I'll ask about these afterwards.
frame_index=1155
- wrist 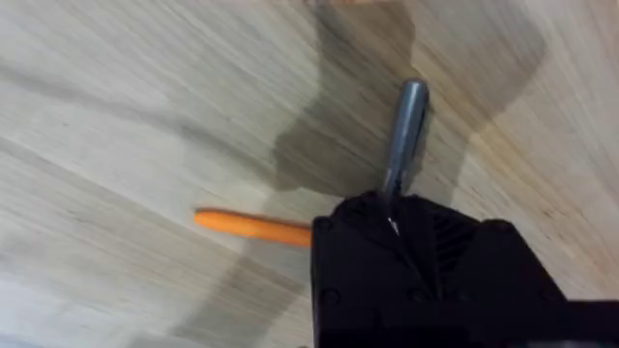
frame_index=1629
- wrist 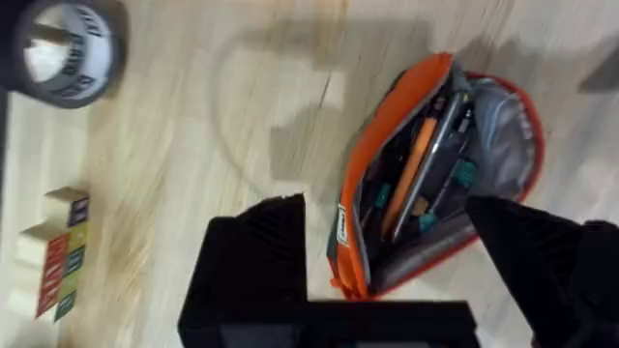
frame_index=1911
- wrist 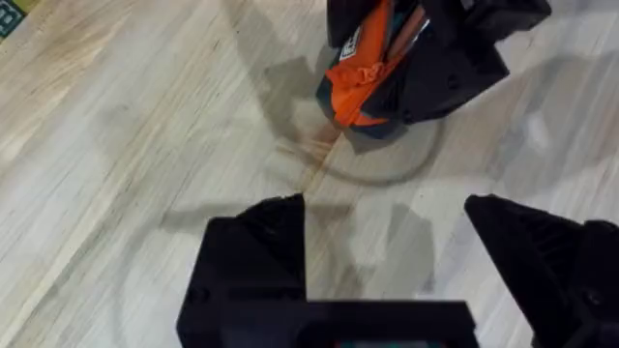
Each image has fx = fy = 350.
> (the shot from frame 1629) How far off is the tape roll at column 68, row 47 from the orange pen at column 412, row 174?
Roughly 0.341 m
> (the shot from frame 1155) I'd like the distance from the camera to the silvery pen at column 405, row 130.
Roughly 0.190 m
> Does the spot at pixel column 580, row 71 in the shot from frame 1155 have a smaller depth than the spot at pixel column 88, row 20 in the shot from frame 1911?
Yes
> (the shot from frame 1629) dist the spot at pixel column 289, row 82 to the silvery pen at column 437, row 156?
Roughly 0.152 m
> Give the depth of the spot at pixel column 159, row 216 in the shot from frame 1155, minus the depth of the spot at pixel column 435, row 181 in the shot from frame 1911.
-0.144 m
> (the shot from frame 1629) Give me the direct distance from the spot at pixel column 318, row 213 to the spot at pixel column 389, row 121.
Roughly 0.142 m
